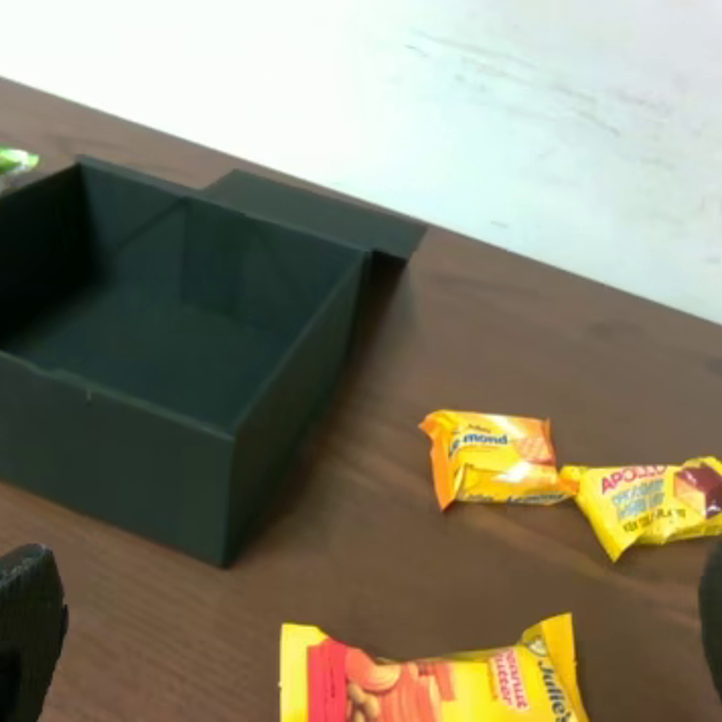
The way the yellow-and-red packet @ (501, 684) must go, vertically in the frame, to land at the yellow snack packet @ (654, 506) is up.
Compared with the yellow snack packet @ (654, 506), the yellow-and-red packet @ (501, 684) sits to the left in the photo.
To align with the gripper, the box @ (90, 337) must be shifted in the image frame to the right.
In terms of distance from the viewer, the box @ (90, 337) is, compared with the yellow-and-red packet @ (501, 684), farther.
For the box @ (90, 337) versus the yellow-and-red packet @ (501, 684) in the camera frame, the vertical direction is up.
